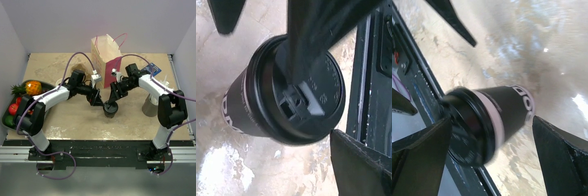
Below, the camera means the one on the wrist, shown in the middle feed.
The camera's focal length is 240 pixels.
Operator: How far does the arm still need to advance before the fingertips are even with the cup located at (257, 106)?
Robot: About 0.018 metres.
